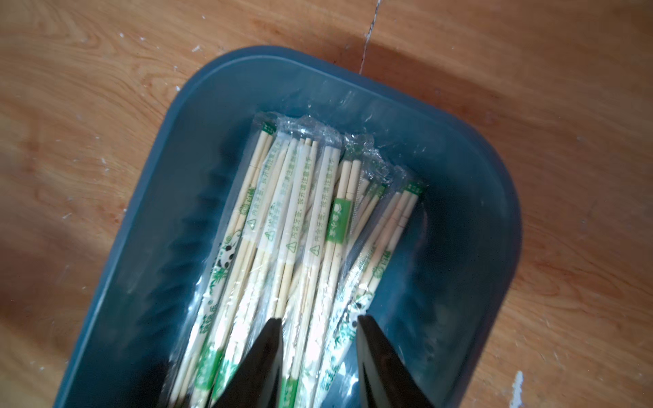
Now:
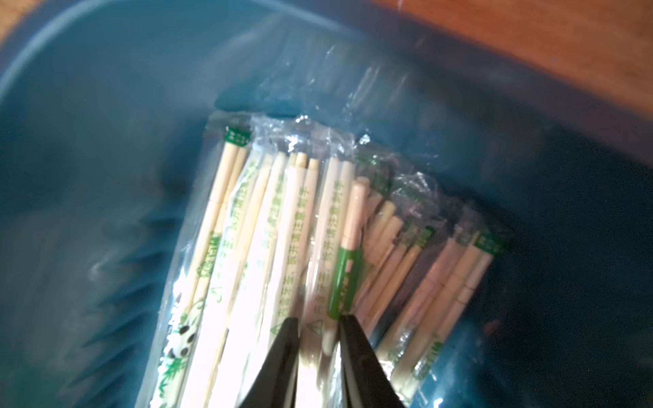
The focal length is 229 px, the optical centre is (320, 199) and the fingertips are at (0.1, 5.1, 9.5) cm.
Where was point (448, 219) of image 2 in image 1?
[393, 177]
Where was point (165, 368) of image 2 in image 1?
[214, 273]
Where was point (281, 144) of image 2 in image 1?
[295, 133]
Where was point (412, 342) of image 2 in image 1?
[373, 256]
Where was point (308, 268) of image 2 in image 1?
[311, 210]
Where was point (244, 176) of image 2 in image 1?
[272, 151]
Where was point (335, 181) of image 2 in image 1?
[329, 158]
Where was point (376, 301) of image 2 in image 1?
[352, 232]
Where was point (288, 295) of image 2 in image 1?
[298, 224]
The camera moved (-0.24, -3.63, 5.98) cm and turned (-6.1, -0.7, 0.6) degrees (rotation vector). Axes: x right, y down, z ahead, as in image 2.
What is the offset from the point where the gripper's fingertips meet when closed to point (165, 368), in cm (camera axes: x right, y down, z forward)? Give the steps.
In image 1: (214, 273)
Lens distortion: small
Without the rotation = (214, 273) rotated by (6.1, 0.7, -0.6) degrees = (221, 248)
Disparity in y = 248 - 368 = -120 px
Pixels from centre = 248 - 199 = 49 px
Depth = (focal length × move down - pixels from centre × move ahead) / disparity = (229 × (-3.63) - 49 × 5.98) / (-120) = (-831.27 - 293.02) / (-120) = -1124.29 / (-120) = 9.4 cm
Right of the camera ≈ -6.3 cm
Down from the camera ≈ 6.4 cm
Offset = (right, down, depth) - fingertips = (-6.3, 6.4, 9.4) - (0.1, 5.1, 9.5) = (-6.4, 1.3, -0.1) cm
If I closed now, would that point be between the fingertips? no
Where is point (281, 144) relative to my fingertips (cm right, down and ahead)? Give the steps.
In image 1: (295, 133)
Lens distortion: small, but non-square pixels can throw off triangulation
Depth by eye ≈ 8.9 cm
Right of the camera = (x - centre x) × depth / focal length = (281 - 320) × 8.9 / 229 = -1.5 cm
Down from the camera = (y - centre y) × depth / focal length = (144 - 199) × 8.9 / 229 = -2.1 cm
Offset = (right, down, depth) - fingertips = (-1.5, -2.1, 8.9) - (0.1, 5.1, 9.5) = (-1.6, -7.2, -0.6) cm
If I closed now, would that point be between the fingertips? no
